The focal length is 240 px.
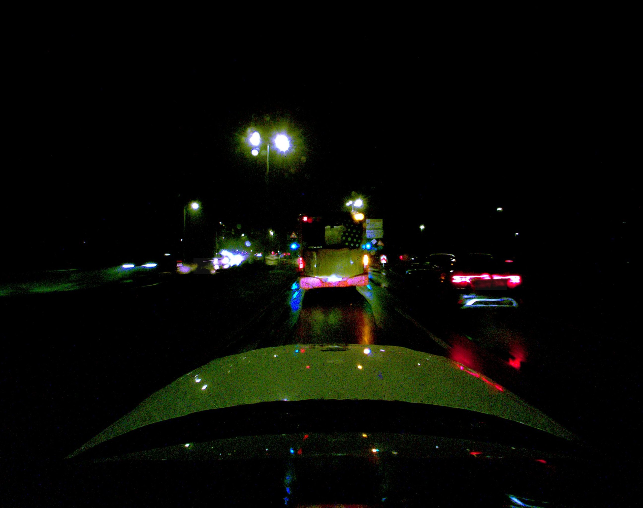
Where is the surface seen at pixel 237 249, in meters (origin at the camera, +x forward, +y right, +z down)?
(8.68, -3.20, -0.11)

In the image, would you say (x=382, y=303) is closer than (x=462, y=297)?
No

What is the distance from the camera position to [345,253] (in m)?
8.23

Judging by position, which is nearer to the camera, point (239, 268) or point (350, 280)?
point (350, 280)

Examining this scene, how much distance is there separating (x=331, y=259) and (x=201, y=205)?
49949 mm

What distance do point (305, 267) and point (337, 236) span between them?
1526 mm

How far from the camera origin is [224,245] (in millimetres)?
8333

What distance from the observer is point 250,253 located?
8201mm

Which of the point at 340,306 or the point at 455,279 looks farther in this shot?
the point at 340,306

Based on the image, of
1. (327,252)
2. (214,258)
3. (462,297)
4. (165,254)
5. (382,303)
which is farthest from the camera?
(214,258)

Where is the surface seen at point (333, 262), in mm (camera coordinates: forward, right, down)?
(8230, 256, 340)

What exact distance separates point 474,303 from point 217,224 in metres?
51.5

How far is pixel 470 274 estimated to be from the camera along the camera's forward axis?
5.43 meters

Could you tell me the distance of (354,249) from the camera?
825 cm

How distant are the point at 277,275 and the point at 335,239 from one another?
750 cm

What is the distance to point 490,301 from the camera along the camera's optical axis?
17.2 feet

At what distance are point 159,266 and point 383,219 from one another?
949 inches

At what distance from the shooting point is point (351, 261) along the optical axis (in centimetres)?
825

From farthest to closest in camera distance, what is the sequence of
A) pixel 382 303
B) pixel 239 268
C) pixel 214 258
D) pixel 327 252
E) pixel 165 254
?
pixel 214 258, pixel 165 254, pixel 239 268, pixel 327 252, pixel 382 303

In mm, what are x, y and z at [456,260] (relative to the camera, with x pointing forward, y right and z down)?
(5862, 3180, 195)

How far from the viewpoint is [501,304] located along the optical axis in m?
5.22

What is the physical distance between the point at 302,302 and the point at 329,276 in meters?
1.28

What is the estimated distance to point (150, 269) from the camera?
17.5 meters
